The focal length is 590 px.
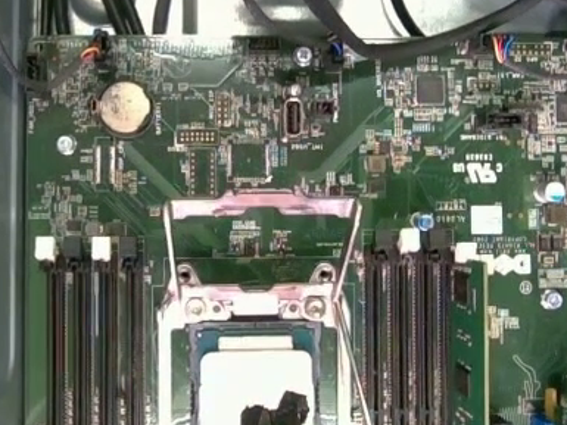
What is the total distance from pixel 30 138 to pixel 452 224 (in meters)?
0.174

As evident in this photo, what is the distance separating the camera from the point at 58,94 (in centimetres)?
22.6

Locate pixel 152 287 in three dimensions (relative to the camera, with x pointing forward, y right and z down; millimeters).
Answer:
(229, -52, 30)

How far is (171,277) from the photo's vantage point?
228 millimetres

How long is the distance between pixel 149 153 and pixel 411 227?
0.110 metres

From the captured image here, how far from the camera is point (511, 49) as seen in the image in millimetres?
246

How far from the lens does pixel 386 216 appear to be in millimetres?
240

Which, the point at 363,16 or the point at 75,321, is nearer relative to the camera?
the point at 75,321

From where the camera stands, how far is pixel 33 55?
21.6 centimetres

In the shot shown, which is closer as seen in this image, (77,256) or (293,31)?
(77,256)

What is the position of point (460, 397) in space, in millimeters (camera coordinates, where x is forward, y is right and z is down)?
(228, 66, 70)

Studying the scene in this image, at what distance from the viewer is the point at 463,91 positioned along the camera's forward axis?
24.4cm

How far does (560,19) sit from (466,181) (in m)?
0.087

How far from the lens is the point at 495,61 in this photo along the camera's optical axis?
0.804 ft

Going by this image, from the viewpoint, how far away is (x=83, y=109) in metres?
0.227

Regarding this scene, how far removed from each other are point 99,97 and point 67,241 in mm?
58
